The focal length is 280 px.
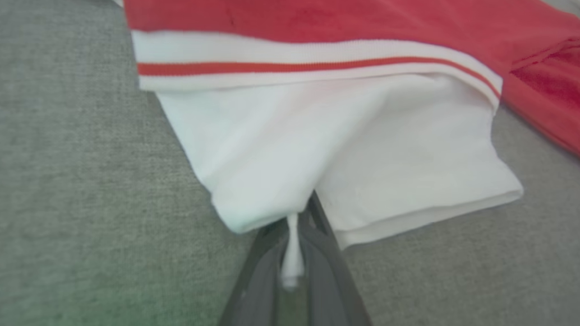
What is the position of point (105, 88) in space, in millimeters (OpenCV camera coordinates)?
(-67, -27, 99)

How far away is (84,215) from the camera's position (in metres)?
0.081

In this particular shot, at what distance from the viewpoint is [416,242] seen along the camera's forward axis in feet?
0.344

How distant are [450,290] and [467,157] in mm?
57

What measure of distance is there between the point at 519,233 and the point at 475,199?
34mm

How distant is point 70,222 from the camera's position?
79 mm

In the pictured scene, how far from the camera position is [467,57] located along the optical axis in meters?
0.122

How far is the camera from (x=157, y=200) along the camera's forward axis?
88 millimetres

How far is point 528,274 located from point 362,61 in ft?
0.388

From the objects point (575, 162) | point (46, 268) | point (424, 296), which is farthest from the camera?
point (575, 162)

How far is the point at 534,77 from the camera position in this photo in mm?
148

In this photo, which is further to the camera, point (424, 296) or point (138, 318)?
point (424, 296)

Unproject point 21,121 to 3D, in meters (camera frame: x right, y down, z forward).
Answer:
(-0.089, -0.014, 0.088)

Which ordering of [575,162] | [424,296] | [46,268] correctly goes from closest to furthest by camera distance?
[46,268], [424,296], [575,162]

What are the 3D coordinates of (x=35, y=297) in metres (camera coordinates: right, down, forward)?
(-0.072, 0.038, 0.070)

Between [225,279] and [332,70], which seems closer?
[225,279]

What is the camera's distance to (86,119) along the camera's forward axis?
0.093m

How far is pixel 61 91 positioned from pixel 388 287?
0.449 feet

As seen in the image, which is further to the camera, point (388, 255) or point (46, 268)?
point (388, 255)

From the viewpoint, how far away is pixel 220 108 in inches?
3.90

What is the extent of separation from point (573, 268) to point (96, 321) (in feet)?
0.650

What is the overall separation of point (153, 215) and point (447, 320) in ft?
0.366

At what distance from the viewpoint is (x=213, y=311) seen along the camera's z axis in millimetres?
78
